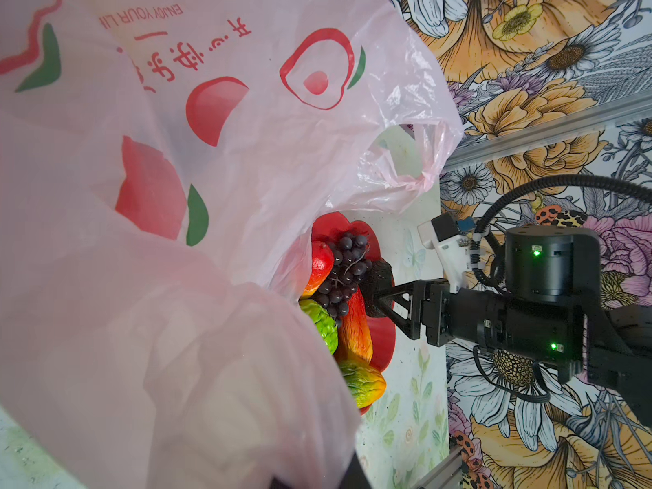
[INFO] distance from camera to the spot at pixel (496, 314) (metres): 0.299
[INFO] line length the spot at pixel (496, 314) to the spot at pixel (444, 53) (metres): 0.455
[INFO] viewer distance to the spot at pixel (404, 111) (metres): 0.260
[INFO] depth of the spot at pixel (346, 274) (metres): 0.377
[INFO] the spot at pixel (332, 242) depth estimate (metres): 0.387
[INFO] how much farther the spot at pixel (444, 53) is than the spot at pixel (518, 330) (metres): 0.223
